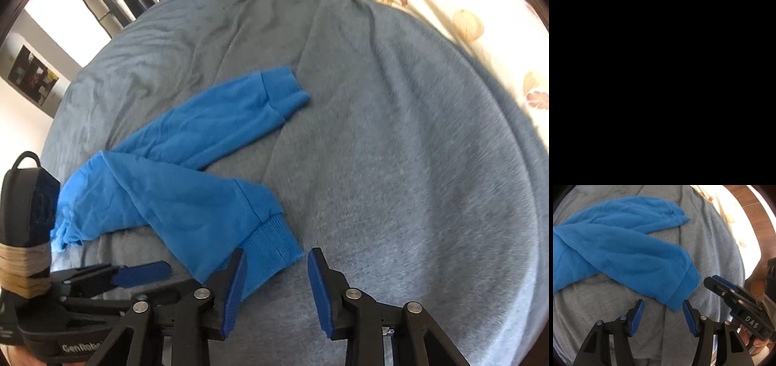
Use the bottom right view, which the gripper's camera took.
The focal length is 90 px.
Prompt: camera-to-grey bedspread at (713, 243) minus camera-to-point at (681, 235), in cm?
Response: approx. 4.4cm

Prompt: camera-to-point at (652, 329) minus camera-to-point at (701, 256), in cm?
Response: approx. -5.7cm

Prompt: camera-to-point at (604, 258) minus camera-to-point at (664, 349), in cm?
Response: approx. -2.5cm

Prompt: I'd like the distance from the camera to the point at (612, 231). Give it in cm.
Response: approx. 10.6cm

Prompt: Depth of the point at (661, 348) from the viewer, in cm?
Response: approx. 12.4cm

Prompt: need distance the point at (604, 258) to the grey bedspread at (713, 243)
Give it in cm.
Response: approx. 28.1cm

